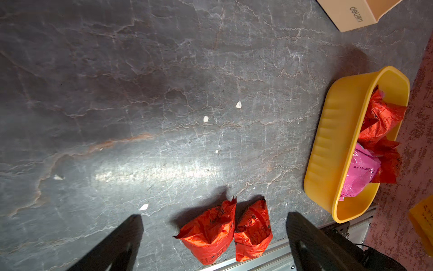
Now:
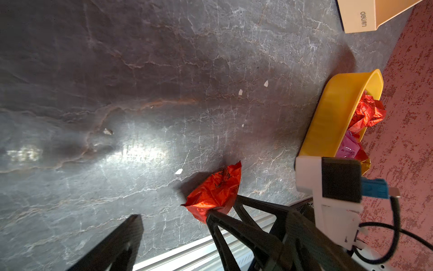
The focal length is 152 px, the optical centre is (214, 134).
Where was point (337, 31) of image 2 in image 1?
[329, 32]
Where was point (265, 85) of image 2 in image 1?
[237, 106]
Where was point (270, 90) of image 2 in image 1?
[245, 111]
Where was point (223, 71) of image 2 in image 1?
[179, 102]
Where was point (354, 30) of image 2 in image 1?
[350, 27]
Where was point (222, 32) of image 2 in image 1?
[169, 66]
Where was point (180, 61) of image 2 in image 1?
[126, 102]
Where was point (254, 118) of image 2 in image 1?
[230, 142]
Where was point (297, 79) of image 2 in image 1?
[283, 92]
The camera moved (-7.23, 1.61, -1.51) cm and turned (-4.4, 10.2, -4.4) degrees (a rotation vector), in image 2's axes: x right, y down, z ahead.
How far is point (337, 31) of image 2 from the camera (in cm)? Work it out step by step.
Match in image 1: (329, 32)
Lens distortion: small, but non-square pixels can throw off triangulation
Estimated depth ≈ 27.6 cm
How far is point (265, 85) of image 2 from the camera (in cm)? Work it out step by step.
Match in image 1: (237, 106)
Lens distortion: small
With the camera's turn undone = (237, 106) rotated by (4.4, -10.2, 4.4) degrees = (212, 95)
Parallax in x = 212 - 265 = -53 px
Pixels from centre = 212 - 214 = -2 px
Depth = (focal length × move right - pixels from centre × move ahead) / parallax = (152 × (-7.23) - (-2) × (-1.51)) / (-53) = (-1098.96 - 3.02) / (-53) = -1101.98 / (-53) = 20.8 cm
